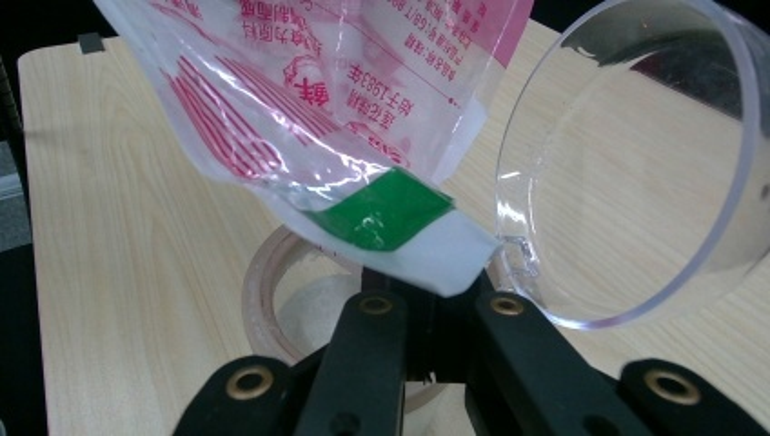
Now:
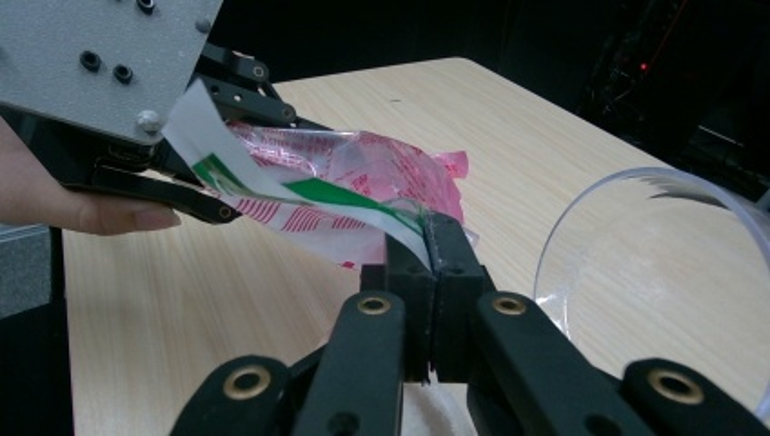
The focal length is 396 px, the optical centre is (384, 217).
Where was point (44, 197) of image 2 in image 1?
out of view
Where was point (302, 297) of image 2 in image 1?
[276, 223]
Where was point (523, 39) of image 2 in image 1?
out of view
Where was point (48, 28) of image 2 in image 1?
out of view
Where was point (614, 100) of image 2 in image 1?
hidden
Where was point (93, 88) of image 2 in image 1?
out of view
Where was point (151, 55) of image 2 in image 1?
out of view
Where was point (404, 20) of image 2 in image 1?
out of view
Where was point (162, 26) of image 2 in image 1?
out of view
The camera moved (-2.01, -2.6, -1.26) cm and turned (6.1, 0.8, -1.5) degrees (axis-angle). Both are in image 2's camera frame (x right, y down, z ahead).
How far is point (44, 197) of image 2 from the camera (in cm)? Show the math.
Match in image 1: out of view, so can't triangulate
Depth by eye ≈ 14.4 cm
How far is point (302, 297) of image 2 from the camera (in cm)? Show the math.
Match in image 1: (276, 223)
Lens distortion: small
With the camera's turn undone = (276, 223) rotated by (-6.1, -0.8, 1.5) degrees = (269, 263)
Disparity in y = 263 − 297 = -34 px
Pixels from centre = 263 − 217 = 46 px
Depth = (focal length × move down − pixels from centre × move ahead) / disparity = (396 × (-2.6) − 46 × (-1.26)) / (-34) = (-1029.6 − (-57.96)) / (-34) = -971.64 / (-34) = 28.6 cm
